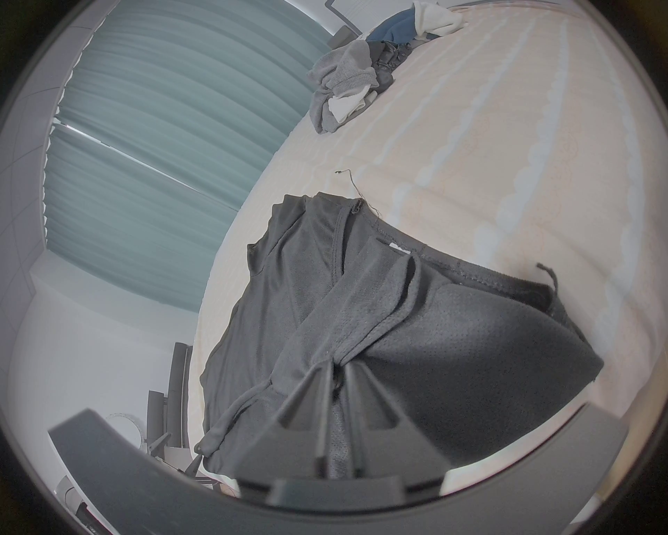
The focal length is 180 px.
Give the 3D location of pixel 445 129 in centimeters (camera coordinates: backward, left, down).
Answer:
(-13.0, -11.0, -13.4)

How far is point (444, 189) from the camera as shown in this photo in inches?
4.60

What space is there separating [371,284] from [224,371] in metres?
0.361

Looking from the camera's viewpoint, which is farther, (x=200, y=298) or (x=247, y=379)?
(x=200, y=298)

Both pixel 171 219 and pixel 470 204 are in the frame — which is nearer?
pixel 470 204

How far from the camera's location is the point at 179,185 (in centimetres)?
117.5

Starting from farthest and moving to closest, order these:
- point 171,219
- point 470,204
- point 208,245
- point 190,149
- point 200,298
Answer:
1. point 200,298
2. point 208,245
3. point 171,219
4. point 190,149
5. point 470,204

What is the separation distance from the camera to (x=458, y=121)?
0.121 metres

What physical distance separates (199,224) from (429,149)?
6.353ft

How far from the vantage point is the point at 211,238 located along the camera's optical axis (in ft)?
5.250

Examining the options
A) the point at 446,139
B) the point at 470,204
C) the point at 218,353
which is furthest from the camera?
the point at 218,353

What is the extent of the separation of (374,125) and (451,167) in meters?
0.177

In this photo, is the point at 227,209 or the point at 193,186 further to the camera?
the point at 227,209

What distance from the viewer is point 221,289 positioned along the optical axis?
576 mm

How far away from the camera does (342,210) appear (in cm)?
18.2

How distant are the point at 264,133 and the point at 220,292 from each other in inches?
52.06

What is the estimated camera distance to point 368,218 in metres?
0.158

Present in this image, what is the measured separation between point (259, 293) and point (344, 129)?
348 mm

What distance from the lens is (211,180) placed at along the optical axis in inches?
49.91

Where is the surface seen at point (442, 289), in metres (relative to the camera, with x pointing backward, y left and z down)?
(-0.090, -0.060, 0.012)

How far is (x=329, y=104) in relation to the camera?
12.52 inches

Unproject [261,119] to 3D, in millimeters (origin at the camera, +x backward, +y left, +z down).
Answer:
(-1110, 564, -1155)

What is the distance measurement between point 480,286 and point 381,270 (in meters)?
0.059
